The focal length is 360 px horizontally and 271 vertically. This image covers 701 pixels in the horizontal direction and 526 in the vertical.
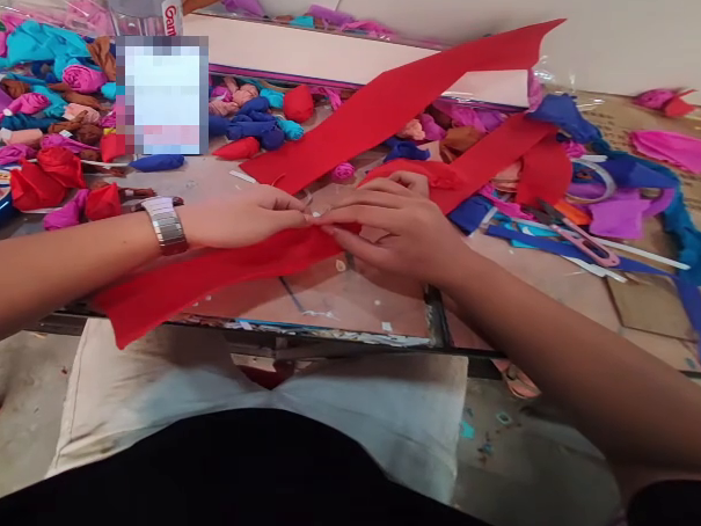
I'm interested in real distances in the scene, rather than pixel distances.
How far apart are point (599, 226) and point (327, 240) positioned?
352mm

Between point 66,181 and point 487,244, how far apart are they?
0.468m

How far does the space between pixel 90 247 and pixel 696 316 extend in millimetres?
616

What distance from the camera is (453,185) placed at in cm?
45.6

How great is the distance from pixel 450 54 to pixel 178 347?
0.623m

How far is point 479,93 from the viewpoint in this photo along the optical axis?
52.8cm

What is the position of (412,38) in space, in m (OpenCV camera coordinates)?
(0.095, -0.433, 0.509)

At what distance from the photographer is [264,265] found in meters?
0.306

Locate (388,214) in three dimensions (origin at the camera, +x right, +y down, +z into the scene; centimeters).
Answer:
(2.8, -5.1, 30.3)

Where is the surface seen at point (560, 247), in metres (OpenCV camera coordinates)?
(0.230, -0.031, 0.509)

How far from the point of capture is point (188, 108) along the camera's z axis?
330 millimetres

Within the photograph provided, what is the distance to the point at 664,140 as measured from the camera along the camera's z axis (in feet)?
2.265

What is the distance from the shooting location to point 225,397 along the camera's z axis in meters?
0.501

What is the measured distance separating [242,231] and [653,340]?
0.455 meters

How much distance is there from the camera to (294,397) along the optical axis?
55.9 cm

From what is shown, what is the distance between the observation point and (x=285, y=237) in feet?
1.045

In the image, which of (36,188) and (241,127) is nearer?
(36,188)

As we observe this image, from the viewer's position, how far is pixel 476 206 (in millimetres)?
473

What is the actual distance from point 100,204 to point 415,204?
28.4cm

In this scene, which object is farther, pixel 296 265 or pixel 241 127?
pixel 241 127

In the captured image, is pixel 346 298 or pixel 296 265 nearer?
pixel 296 265
